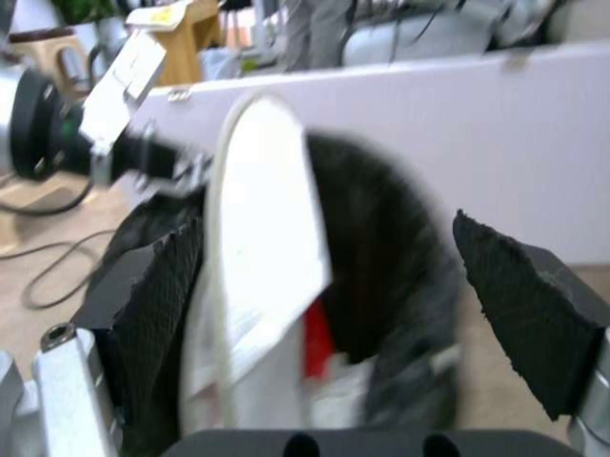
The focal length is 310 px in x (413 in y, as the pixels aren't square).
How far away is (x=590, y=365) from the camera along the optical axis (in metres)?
0.074

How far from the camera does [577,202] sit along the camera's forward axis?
71.9 cm

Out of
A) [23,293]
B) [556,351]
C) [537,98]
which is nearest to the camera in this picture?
[556,351]

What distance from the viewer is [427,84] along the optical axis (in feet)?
2.080

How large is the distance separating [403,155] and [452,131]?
10.6cm

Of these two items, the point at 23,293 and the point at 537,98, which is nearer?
the point at 537,98

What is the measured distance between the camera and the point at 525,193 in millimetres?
723

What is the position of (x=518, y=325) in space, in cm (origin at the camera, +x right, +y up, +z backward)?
(6.3, -2.2, -9.2)

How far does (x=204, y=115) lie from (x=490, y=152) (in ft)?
2.114

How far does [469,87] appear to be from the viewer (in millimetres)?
629

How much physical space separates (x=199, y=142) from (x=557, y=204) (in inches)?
33.35

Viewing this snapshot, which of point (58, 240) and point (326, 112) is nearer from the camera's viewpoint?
point (326, 112)

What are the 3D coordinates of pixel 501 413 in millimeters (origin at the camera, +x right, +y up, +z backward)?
(319, -228, -507)

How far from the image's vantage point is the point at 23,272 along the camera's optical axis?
99.6 centimetres

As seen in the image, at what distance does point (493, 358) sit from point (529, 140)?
36.1 centimetres

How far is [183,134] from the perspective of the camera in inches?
28.70

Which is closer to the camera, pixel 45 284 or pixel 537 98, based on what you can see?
pixel 537 98

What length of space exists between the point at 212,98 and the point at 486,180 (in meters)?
0.640

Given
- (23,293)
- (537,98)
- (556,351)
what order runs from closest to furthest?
(556,351)
(537,98)
(23,293)

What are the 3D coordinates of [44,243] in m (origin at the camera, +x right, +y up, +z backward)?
(-0.921, -0.040, -1.087)

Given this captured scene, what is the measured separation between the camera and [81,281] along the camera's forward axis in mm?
895

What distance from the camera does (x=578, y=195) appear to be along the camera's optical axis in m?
0.711

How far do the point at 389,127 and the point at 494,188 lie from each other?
10.89 inches
